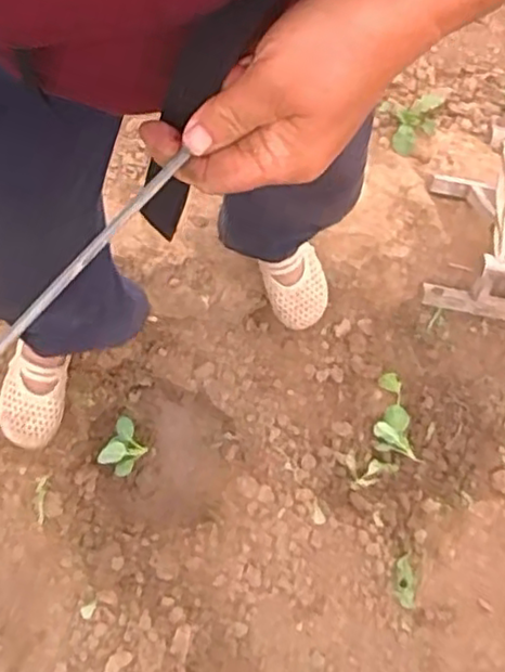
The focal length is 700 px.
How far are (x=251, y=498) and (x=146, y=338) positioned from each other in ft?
0.987

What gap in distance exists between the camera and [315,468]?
4.014ft

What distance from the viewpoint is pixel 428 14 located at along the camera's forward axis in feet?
0.895

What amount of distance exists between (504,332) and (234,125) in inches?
42.90

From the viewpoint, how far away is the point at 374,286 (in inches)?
49.35

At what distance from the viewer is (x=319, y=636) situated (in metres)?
1.158

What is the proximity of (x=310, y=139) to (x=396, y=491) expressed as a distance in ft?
3.260

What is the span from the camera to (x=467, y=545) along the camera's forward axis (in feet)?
4.015

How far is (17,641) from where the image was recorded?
3.616ft

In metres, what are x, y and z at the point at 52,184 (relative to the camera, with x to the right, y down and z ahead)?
(-0.188, -0.144, 0.628)

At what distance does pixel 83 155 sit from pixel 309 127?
42.1cm

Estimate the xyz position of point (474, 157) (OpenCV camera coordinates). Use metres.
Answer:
(0.419, -0.348, 1.325)

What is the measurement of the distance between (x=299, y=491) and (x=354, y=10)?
3.331ft

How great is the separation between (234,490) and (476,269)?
21.59 inches

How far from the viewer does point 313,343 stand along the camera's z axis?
1.251 m

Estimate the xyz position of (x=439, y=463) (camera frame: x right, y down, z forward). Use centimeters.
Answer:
(30.1, 18.6, 126.6)

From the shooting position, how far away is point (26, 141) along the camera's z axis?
56.8 centimetres

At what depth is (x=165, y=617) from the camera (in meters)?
1.131
